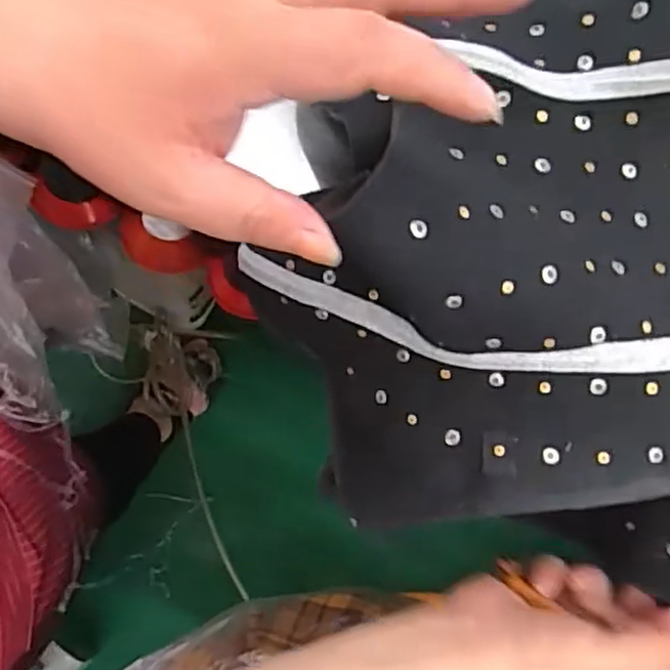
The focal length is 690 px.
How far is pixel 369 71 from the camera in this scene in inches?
7.73

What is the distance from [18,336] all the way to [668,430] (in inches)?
17.58

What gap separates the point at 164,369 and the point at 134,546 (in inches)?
10.56

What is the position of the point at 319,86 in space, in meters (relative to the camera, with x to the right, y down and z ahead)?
(-0.005, -0.068, 0.196)

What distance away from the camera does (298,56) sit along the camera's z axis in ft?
0.619

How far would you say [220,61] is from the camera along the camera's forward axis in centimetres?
19.2

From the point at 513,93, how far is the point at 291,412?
0.790 m

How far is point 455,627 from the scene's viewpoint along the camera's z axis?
33.1 cm

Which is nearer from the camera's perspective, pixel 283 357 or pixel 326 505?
pixel 326 505

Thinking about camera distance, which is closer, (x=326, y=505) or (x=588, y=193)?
(x=588, y=193)

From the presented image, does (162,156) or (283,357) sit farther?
(283,357)

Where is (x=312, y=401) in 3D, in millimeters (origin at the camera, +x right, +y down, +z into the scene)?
(-39, 109, 1088)

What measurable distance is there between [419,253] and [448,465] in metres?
0.112

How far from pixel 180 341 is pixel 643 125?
0.753m

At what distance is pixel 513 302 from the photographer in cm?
29.6

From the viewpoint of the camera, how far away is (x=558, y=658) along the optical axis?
31.5cm

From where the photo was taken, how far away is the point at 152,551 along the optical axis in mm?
989

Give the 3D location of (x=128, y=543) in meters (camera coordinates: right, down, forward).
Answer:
(-0.310, 0.314, 0.988)

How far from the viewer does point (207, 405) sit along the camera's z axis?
1.018 metres

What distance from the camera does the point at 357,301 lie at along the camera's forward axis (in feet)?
1.132

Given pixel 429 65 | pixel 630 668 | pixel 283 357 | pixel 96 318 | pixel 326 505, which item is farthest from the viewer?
pixel 283 357

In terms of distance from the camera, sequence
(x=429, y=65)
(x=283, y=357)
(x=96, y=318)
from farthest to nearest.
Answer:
(x=283, y=357)
(x=96, y=318)
(x=429, y=65)

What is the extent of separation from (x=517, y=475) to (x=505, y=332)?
0.068m
